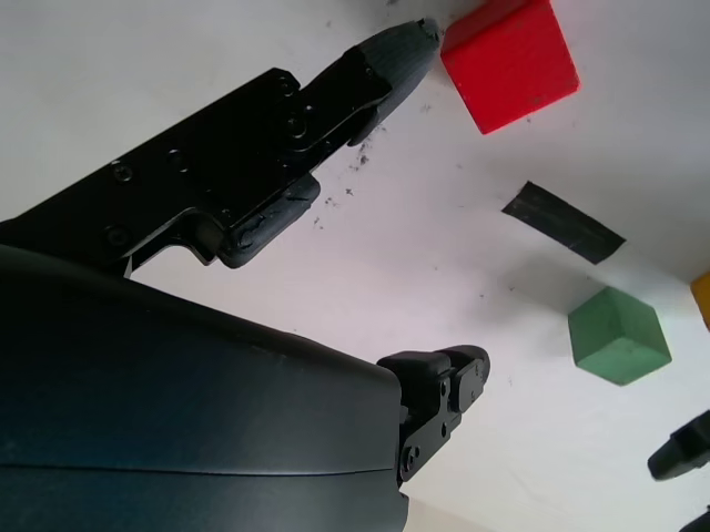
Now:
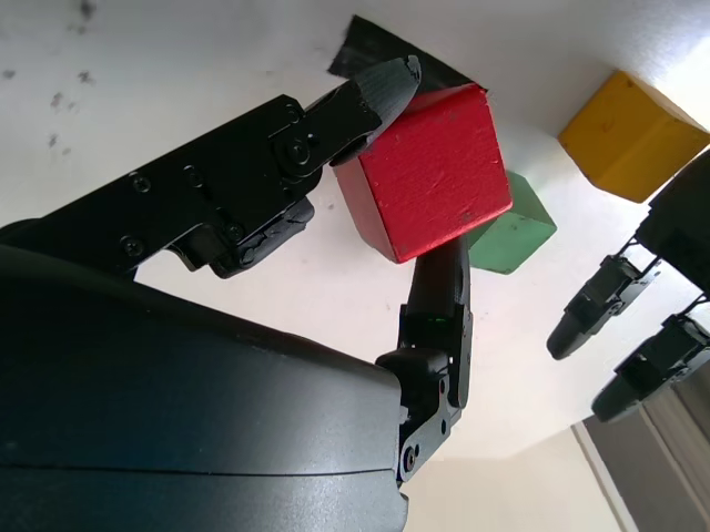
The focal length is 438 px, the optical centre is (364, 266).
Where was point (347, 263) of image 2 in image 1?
[483, 338]
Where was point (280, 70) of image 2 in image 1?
[469, 202]
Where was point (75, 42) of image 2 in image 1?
[351, 170]
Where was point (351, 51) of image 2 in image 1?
[522, 199]
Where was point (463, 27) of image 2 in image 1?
[612, 196]
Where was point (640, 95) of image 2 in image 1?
out of view
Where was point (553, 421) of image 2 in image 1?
out of view
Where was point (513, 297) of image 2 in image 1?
[629, 408]
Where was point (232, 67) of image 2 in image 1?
[438, 196]
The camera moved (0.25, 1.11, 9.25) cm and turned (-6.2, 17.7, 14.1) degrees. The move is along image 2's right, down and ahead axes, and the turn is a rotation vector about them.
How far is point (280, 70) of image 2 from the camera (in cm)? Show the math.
Same point in image 1: (469, 202)
Lens distortion: small
Corrected for the turn = (469, 202) rotated by (6.2, -17.7, -14.1) degrees = (309, 147)
Shift in y = 147 - 70 = 77 px
Pixels from centre = 147 - 266 = -119 px
Depth = (focal length * move down - pixels from centre * move ahead) / shift = (438 * 1.11 - (-119) * 9.25) / 77 = (486.18 - (-1100.75)) / 77 = 1586.93 / 77 = 20.6 cm
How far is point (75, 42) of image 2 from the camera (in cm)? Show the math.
Same point in image 1: (351, 170)
Lens distortion: small
Corrected for the turn = (351, 170) rotated by (6.2, -17.7, -14.1) degrees = (176, 135)
Shift in x = 176 - 75 = 101 px
Pixels from centre = 176 - 364 = -188 px
Depth = (focal length * move right - pixels from centre * move ahead) / shift = (438 * 0.25 - (-188) * 9.25) / 101 = (109.5 - (-1739)) / 101 = 1848.5 / 101 = 18.3 cm
